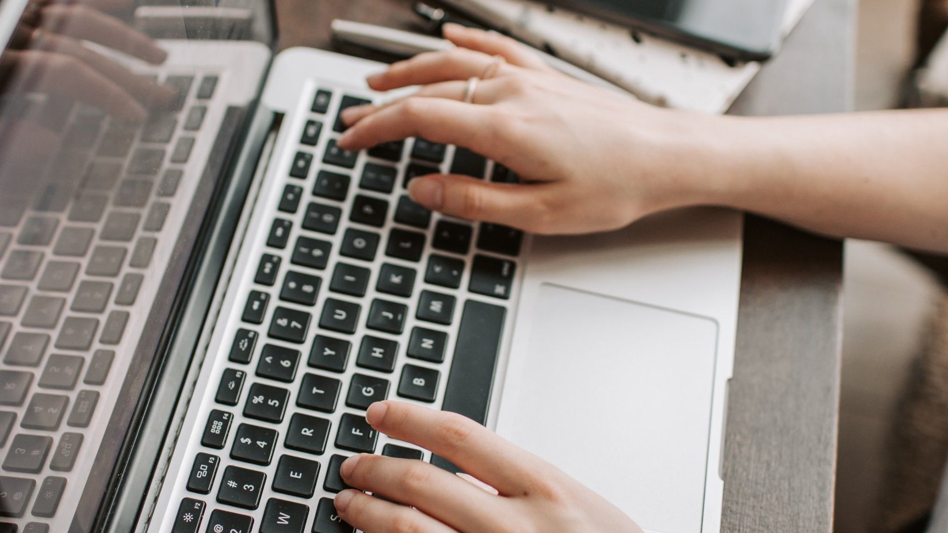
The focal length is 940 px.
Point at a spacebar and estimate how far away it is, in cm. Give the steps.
Pixel: (473, 365)
Edge pixels: (450, 470), (486, 304)
Apparent size = sqrt((486 - 450)^2 + (470 - 304)^2) = 170 px
Actual size: about 6.5 cm
Distance from the camera = focal length * actual size / apparent size = 940 * 6.5 / 170 = 35.9 cm
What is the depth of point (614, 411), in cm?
35.4
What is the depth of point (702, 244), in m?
0.393
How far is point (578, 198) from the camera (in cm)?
37.5
